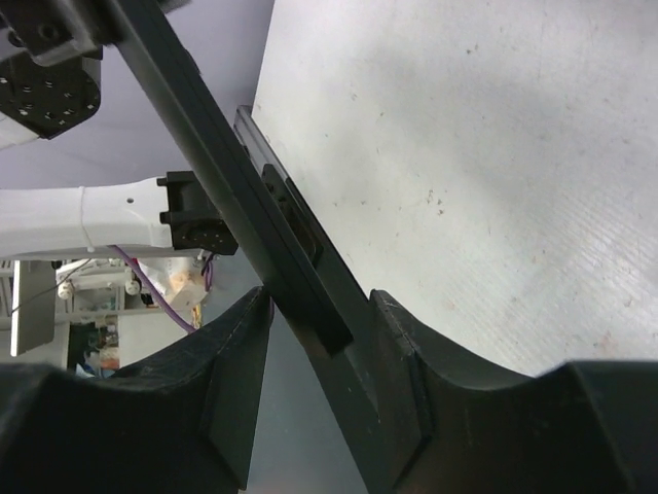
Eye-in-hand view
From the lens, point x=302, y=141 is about 493 millimetres away.
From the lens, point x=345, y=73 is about 403 millimetres away.
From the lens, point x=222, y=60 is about 652 millimetres away.
